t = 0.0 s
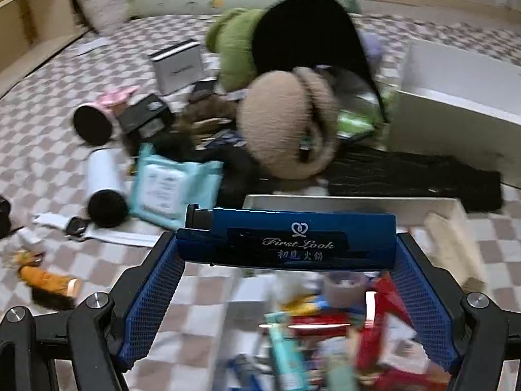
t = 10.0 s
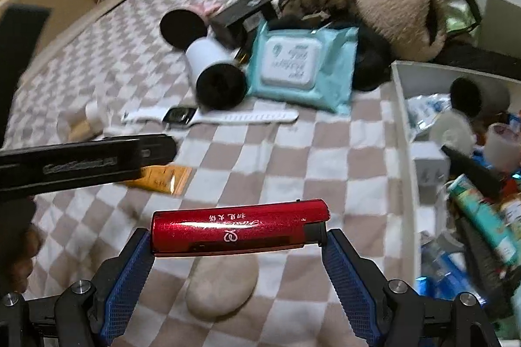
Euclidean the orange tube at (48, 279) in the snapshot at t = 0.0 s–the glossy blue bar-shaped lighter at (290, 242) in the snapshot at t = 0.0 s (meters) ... 0.40
